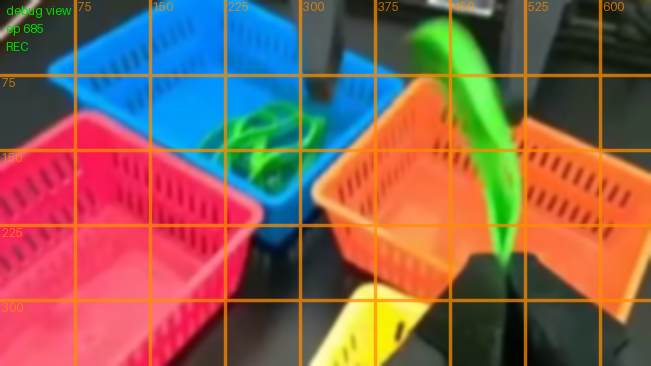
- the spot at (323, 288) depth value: 33.5cm
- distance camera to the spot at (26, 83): 43.5cm
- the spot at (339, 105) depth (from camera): 39.1cm
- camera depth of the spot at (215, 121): 41.0cm
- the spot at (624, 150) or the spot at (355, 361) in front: the spot at (355, 361)
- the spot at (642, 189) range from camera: 30.9cm
